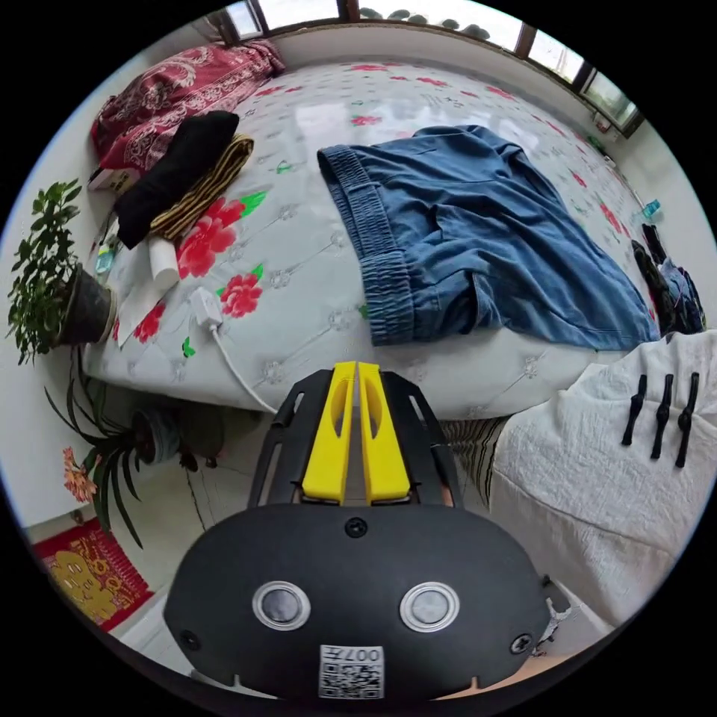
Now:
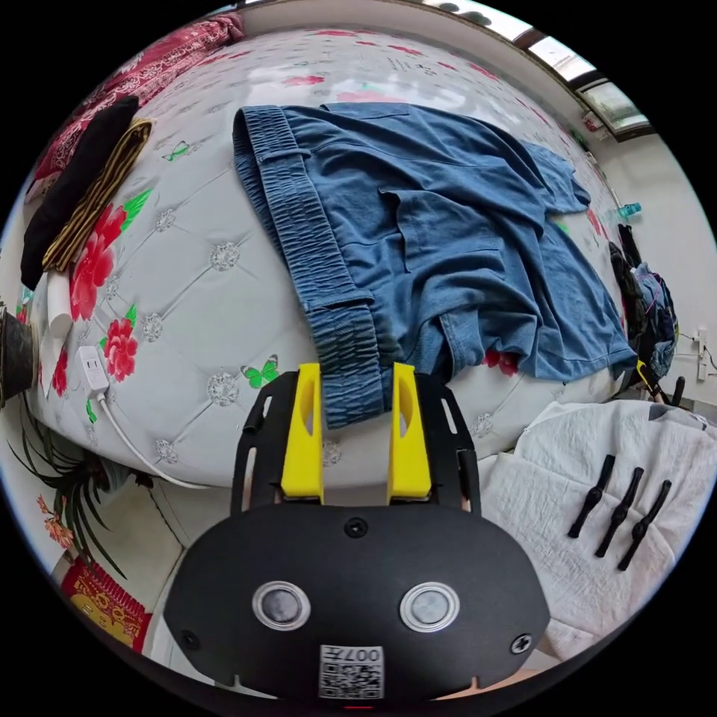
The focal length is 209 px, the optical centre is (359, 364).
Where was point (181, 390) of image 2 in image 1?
[303, 320]
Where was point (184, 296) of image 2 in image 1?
[311, 260]
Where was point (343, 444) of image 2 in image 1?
[427, 365]
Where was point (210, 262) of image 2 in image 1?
[332, 241]
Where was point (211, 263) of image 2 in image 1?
[333, 242]
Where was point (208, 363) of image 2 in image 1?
[330, 302]
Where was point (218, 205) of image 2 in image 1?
[332, 207]
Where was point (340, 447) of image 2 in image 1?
[425, 366]
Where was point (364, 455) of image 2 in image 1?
[442, 376]
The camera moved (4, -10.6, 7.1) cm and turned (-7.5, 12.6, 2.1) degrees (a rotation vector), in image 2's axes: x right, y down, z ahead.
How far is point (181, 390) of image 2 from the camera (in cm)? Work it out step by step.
Match in image 1: (303, 320)
Lens distortion: too large to triangulate
Estimated depth ~ 15.1 cm
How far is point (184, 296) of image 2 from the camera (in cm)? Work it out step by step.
Match in image 1: (311, 260)
Lens distortion: too large to triangulate
Estimated depth ~ 14.9 cm
